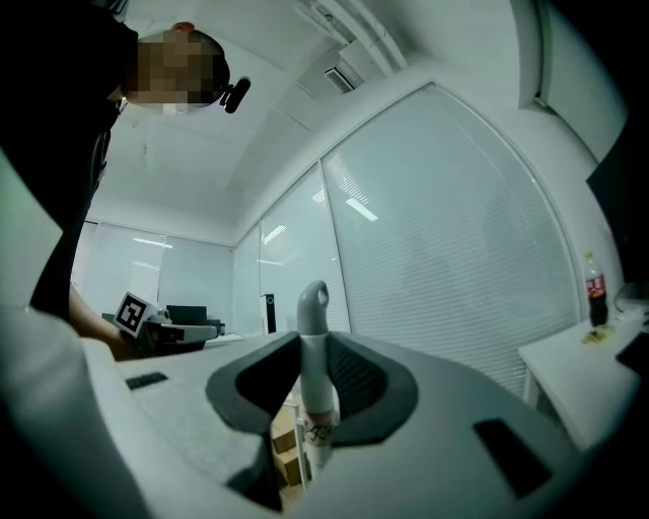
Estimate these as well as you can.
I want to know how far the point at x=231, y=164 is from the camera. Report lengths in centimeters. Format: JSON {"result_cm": 206.3}
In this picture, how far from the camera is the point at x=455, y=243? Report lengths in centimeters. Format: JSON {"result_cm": 54.5}
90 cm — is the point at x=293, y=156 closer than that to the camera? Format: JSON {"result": false}
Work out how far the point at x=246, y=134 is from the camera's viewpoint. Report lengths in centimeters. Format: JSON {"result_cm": 166.8}
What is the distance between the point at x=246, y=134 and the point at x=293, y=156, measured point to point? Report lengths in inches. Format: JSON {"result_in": 37.7}
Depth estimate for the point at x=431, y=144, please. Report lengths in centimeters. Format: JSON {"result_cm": 62.0}
